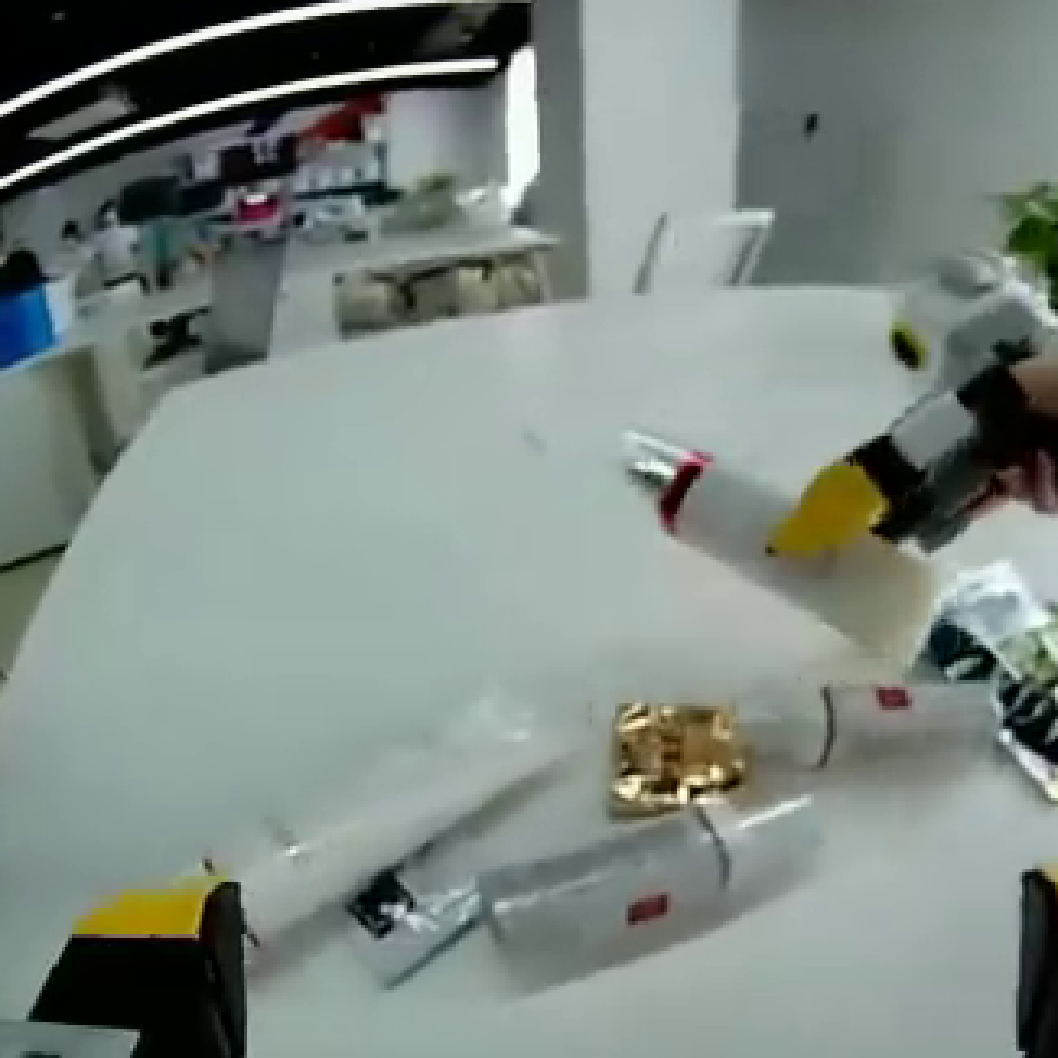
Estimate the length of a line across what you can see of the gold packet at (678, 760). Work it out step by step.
Real size ≈ 5.7 cm
Edges: (613, 760), (747, 760)
Apparent size = 747 − 613 = 134 px
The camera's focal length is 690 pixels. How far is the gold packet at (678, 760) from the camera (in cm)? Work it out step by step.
Depth = focal length × real size / apparent size = 690 × 5.7 / 134 = 29.4 cm
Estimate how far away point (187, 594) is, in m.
0.410
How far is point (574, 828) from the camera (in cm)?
26.2
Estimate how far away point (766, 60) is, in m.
2.497
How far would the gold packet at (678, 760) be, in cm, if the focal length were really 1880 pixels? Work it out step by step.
Depth = focal length × real size / apparent size = 1880 × 5.7 / 134 = 80.0 cm
